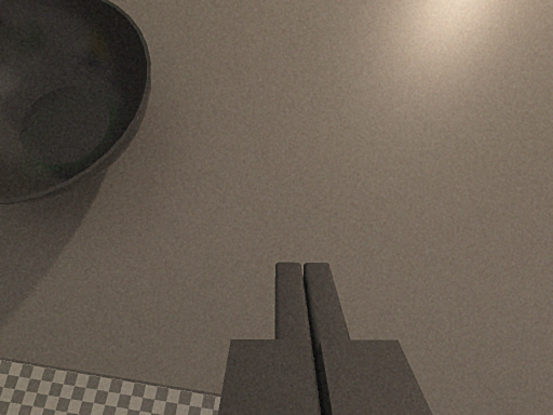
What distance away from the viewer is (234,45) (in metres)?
0.366

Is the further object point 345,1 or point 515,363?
point 345,1

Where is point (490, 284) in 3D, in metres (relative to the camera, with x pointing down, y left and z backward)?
(0.058, -0.161, -0.285)

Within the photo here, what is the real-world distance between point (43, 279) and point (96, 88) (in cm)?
17.4

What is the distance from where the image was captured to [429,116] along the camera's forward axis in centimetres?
33.5

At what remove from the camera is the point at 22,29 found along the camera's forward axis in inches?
13.07

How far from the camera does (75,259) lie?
29.9 cm

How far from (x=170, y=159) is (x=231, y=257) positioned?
103 millimetres

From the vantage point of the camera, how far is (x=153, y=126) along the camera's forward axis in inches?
13.31

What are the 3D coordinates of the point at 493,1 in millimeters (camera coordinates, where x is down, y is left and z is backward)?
(-204, -215, -376)

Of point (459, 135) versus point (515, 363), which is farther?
point (459, 135)

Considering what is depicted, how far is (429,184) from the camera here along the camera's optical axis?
0.313 meters

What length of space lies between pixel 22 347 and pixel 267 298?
0.183 meters

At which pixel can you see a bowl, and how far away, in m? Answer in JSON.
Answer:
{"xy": [67, 93], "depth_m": 0.347}

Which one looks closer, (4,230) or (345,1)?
(4,230)

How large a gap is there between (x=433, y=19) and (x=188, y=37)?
0.788 ft

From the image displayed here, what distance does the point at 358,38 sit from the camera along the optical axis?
0.365 meters

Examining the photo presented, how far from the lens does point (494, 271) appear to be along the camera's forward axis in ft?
0.946
